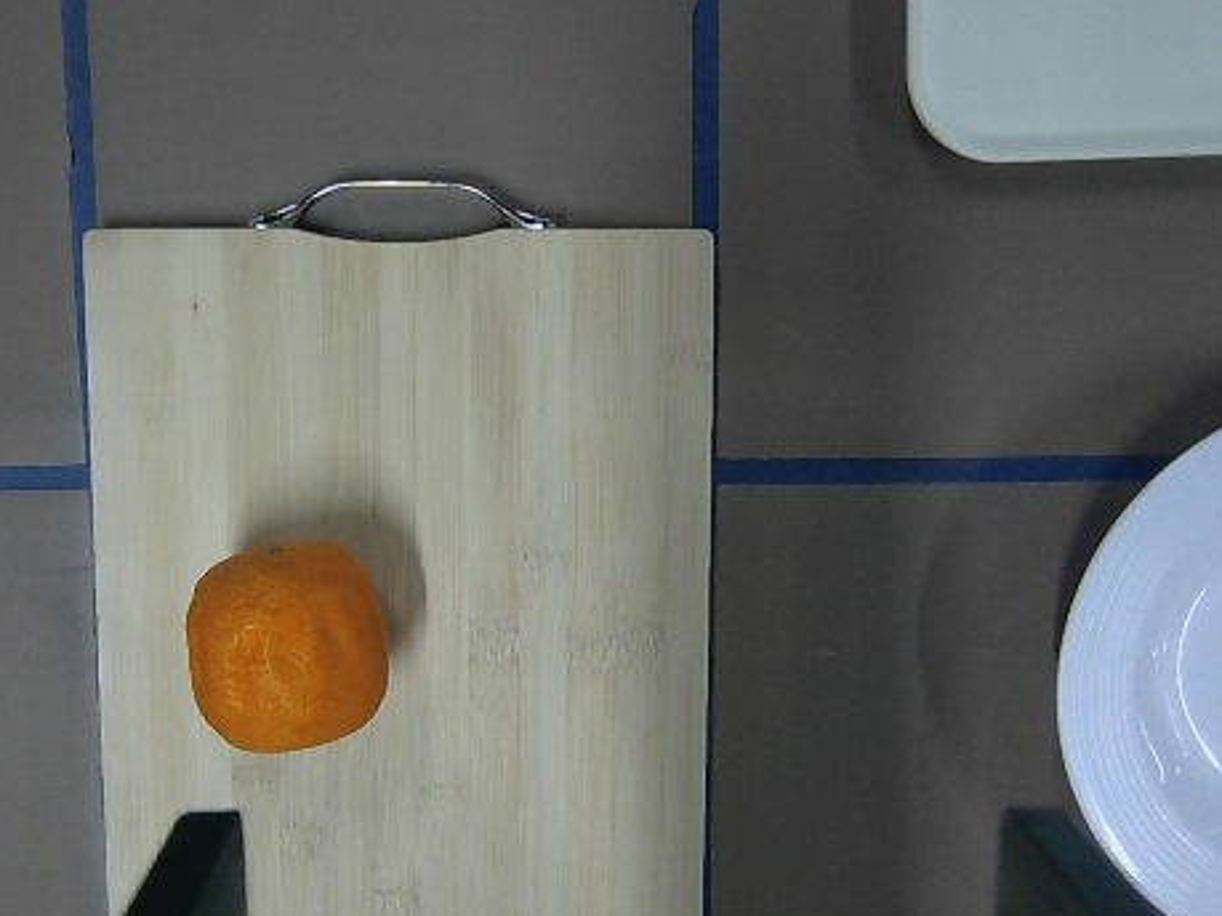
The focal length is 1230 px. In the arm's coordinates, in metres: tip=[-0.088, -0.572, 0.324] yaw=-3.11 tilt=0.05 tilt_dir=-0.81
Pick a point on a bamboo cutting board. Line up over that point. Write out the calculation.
Bamboo cutting board: at (469, 408)
Where the gripper would land: (584, 488)
Error right in the image ≈ -0.043 m
Error up in the image ≈ 0.032 m
Image right, in the arm's axes = (cos(yaw), sin(yaw)) = (cos(-3.11), sin(-3.11)) = (-1.000, -0.032)
Image up, in the arm's axes = (-sin(yaw), cos(yaw)) = (0.032, -1.000)
Move = error right * image right + error up * image up = -0.043 * (-1.000, -0.032) + 0.032 * (0.032, -1.000) = (0.044, -0.031) m
New position = tip + move = (-0.088, -0.572) + (0.044, -0.031) = (-0.044, -0.603) m
Distance to move = sqrt(0.044^2 + (-0.031)^2) = 0.054 m
Lined up before moving (within 0.02 m)? 0.054 >= 0.02, so no
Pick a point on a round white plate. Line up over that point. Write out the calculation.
Round white plate: at (1210, 661)
Where the gripper would land: (584, 488)
Error right in the image ≈ 0.238 m
Error up in the image ≈ -0.072 m
Image right, in the arm's axes = (cos(yaw), sin(yaw)) = (cos(-3.11), sin(-3.11)) = (-1.000, -0.032)
Image up, in the arm's axes = (-sin(yaw), cos(yaw)) = (0.032, -1.000)
Move = error right * image right + error up * image up = 0.238 * (-1.000, -0.032) + (-0.072) * (0.032, -1.000) = (-0.240, 0.064) m
New position = tip + move = (-0.088, -0.572) + (-0.240, 0.064) = (-0.328, -0.508) m
Distance to move = sqrt((-0.240)^2 + 0.064^2) = 0.248 m
Lined up before moving (within 0.02 m)? 0.248 >= 0.02, so no
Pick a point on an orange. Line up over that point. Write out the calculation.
Orange: at (286, 621)
Where the gripper would land: (584, 488)
Error right in the image ≈ -0.102 m
Error up in the image ≈ -0.034 m
Image right, in the arm's axes = (cos(yaw), sin(yaw)) = (cos(-3.11), sin(-3.11)) = (-1.000, -0.032)
Image up, in the arm's axes = (-sin(yaw), cos(yaw)) = (0.032, -1.000)
Move = error right * image right + error up * image up = -0.102 * (-1.000, -0.032) + (-0.034) * (0.032, -1.000) = (0.101, 0.037) m
New position = tip + move = (-0.088, -0.572) + (0.101, 0.037) = (0.013, -0.535) m
Distance to move = sqrt(0.101^2 + 0.037^2) = 0.108 m
Lined up before moving (within 0.02 m)? 0.108 >= 0.02, so no
